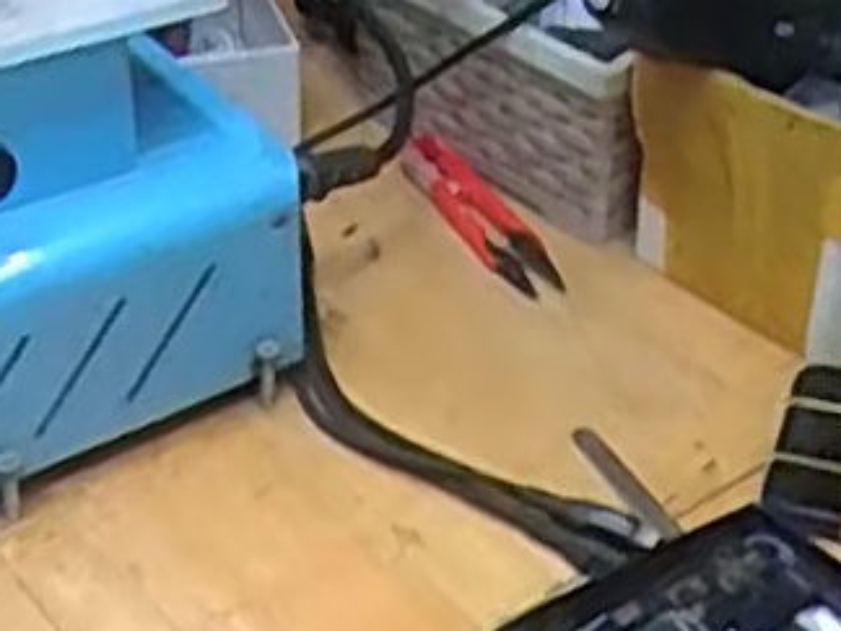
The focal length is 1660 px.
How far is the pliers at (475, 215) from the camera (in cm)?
61.7
